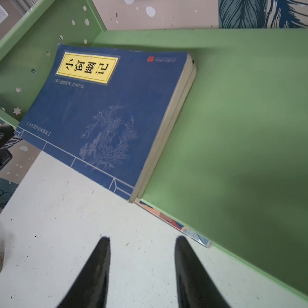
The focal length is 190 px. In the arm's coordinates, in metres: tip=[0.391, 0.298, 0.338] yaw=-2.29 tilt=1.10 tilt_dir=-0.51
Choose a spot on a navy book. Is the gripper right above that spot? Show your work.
Navy book: at (104, 118)
Going straight down, the gripper lands at: (166, 252)
Offset right in the image ≈ -0.045 m
Offset up in the image ≈ 0.104 m
Image right, in the arm's axes = (cos(yaw), sin(yaw)) = (cos(-2.29), sin(-2.29)) = (-0.659, -0.752)
Image up, in the arm's axes = (-sin(yaw), cos(yaw)) = (0.752, -0.659)
Move = offset right × image right + offset up × image up = -0.045 × (-0.659, -0.752) + 0.104 × (0.752, -0.659) = (0.108, -0.035) m
New position = tip + move = (0.391, 0.298) + (0.108, -0.035) = (0.499, 0.263) m
Length of the move = √(0.108² + (-0.035)²) = 0.114 m
Lined up (within 0.02 m)? 0.114 ≥ 0.02, so no
